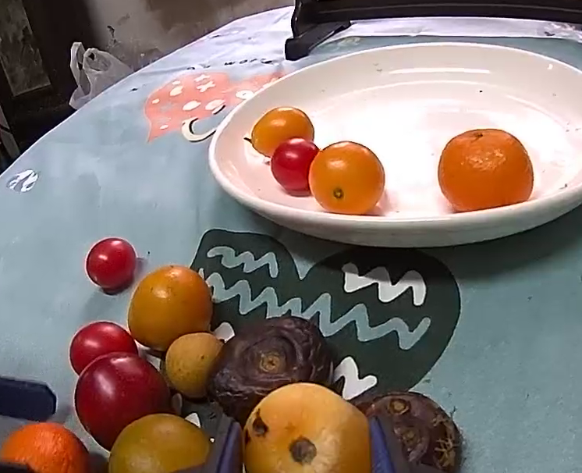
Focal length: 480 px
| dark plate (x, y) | Not found |
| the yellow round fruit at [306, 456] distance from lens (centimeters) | 10.6 |
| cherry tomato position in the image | [292, 165] |
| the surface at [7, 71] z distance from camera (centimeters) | 160.8 |
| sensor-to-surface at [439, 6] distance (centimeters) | 47.8 |
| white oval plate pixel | [415, 234] |
